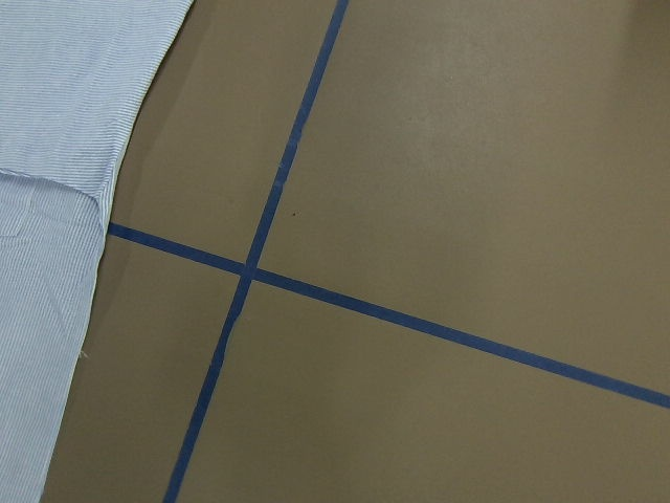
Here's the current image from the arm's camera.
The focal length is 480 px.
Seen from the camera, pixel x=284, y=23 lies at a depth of 43.2 cm.
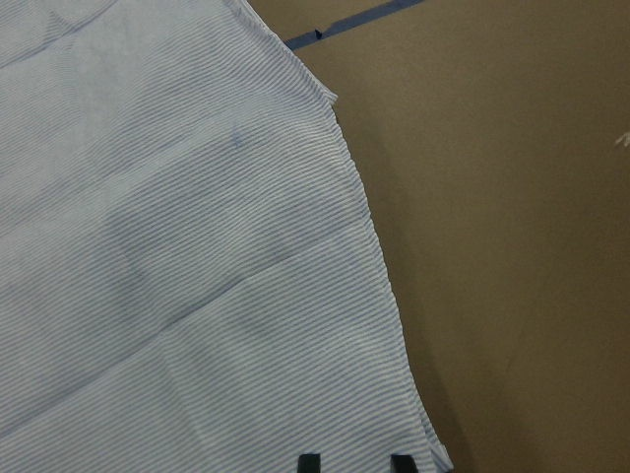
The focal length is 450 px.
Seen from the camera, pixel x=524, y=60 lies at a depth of 27.3 cm.
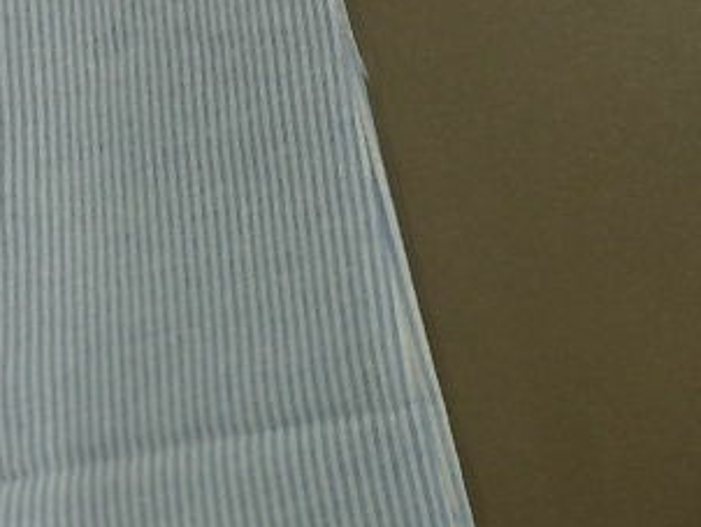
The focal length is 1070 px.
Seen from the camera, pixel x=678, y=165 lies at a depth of 20.7 cm.
